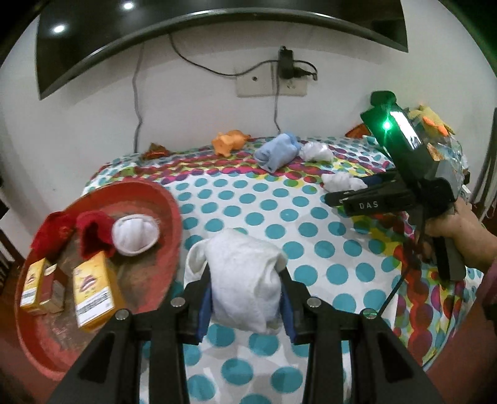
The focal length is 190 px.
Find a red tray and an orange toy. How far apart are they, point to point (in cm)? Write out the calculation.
Red tray: at (147, 285), depth: about 17.5 cm
Orange toy: at (233, 139), depth: about 38.1 cm
Offset in the image plane: about 24.7 cm
Depth offset = 38.1 - 17.5 = 20.6 cm
Distance = sqrt(offset in the image plane^2 + depth offset^2) = sqrt(24.7^2 + 20.6^2) = 32.2 cm
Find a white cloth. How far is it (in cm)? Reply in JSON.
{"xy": [340, 181], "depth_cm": 23.9}
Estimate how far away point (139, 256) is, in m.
0.206
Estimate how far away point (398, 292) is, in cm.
13.6
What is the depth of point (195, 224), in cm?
24.4
